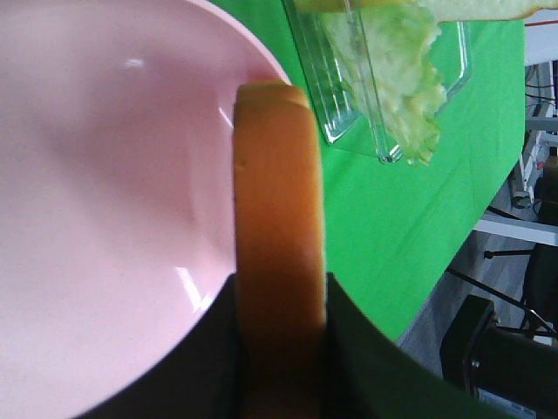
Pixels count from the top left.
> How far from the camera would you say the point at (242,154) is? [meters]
0.09
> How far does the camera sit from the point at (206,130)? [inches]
8
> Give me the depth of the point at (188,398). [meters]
0.06
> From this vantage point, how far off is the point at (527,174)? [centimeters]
306
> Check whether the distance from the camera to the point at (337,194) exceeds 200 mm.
yes
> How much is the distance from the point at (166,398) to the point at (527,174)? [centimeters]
349
